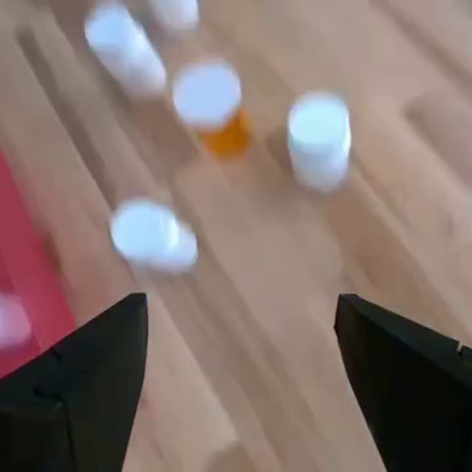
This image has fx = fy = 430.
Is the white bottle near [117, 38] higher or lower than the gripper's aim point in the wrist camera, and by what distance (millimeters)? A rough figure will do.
81 millimeters up.
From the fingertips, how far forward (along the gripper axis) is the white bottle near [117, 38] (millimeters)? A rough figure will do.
234 millimeters.
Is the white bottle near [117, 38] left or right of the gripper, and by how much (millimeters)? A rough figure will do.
76 millimeters left.
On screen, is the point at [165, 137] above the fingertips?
Yes.
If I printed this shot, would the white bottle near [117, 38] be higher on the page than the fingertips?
Yes.
